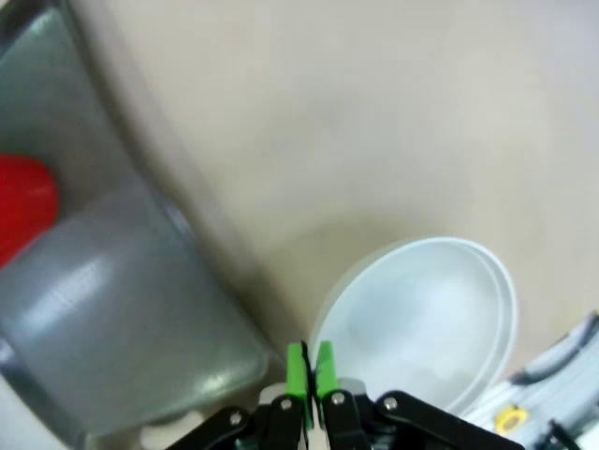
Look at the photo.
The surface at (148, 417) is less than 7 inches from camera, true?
no

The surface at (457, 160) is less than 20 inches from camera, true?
yes

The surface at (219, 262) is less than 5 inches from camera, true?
no

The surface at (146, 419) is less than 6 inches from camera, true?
no

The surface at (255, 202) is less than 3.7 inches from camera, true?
no

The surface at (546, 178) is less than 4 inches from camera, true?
no

